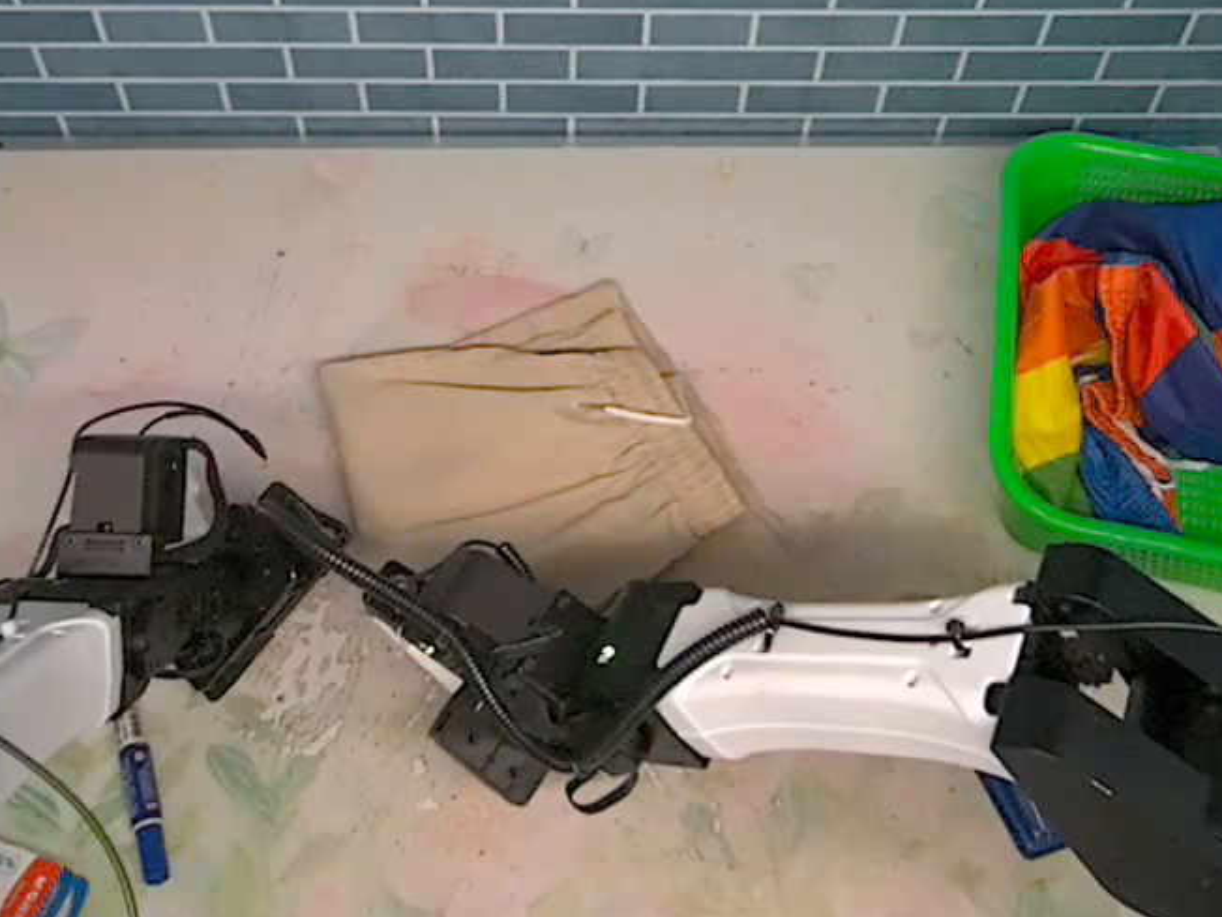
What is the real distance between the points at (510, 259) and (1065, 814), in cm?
72.9
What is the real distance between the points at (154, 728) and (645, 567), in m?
0.340
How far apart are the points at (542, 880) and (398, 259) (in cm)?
51.0
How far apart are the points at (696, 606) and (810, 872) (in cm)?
30.4
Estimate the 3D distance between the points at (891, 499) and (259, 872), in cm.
49.9
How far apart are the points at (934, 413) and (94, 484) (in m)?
0.631
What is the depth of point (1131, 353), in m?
0.968
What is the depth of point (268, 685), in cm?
91.7
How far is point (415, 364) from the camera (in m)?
1.039
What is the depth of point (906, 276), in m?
1.159
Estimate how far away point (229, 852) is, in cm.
85.0
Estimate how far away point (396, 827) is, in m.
0.862
